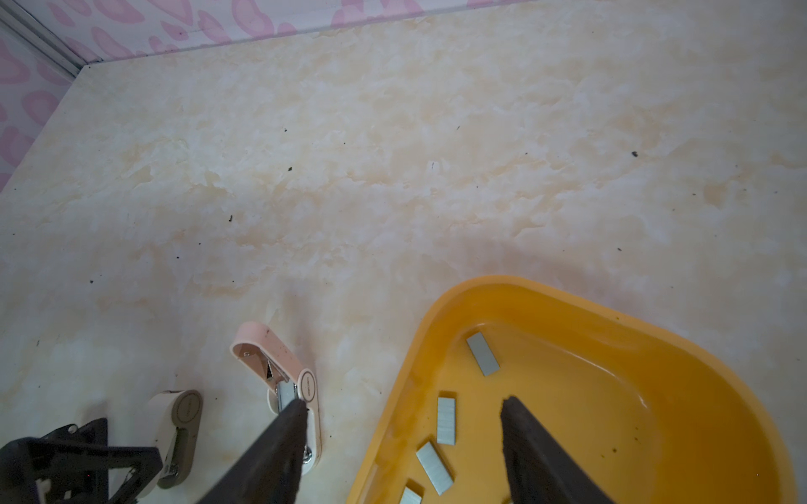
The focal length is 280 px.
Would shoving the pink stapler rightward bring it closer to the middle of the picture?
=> yes
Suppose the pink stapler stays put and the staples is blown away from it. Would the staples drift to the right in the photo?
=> yes
